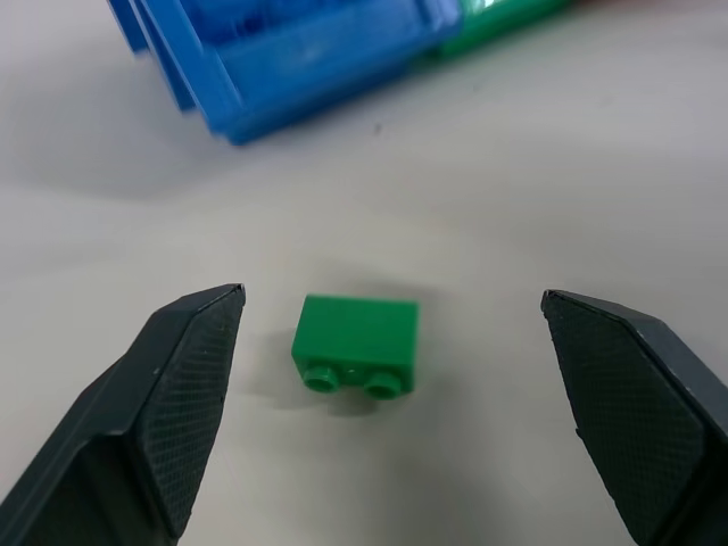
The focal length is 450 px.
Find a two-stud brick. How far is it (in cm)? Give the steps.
Location: (356, 342)
Opposite edges: (292, 343), (415, 351)
Apparent size = sqrt((415 - 292)^2 + (351 - 343)^2) = 123 px
Actual size ≈ 3.0 cm
Depth = focal length * actual size / apparent size = 450 * 3.0 / 123 = 11.0 cm
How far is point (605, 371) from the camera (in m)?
0.08
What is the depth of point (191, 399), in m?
0.07
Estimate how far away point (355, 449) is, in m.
0.11
